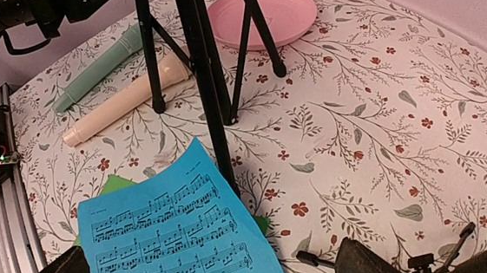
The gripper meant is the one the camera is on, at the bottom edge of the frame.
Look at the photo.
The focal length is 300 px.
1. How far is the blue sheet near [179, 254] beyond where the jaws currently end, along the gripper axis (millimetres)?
Roughly 130 mm ahead of the tips.
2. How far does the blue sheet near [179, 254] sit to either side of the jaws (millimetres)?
My estimate is 33 mm left.
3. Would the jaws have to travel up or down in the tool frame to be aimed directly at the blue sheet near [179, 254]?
It's down.
